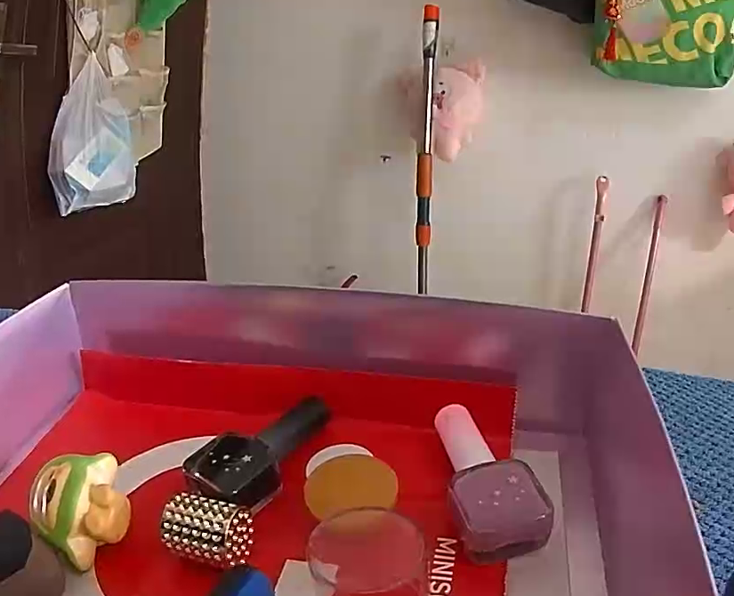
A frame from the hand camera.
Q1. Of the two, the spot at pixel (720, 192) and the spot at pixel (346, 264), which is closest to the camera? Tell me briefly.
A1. Looks like the spot at pixel (720, 192).

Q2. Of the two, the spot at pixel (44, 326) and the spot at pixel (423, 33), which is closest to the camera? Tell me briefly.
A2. Looks like the spot at pixel (44, 326).

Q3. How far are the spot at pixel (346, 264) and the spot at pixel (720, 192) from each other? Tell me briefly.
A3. About 0.97m apart.

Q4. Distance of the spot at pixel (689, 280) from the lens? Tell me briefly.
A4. Somewhere near 1.20m.

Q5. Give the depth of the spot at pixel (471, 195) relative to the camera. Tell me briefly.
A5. 1.30m.

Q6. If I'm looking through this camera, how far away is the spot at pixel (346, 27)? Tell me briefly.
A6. About 1.25m from the camera.

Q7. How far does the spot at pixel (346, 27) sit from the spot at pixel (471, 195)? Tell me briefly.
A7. Roughly 0.54m.

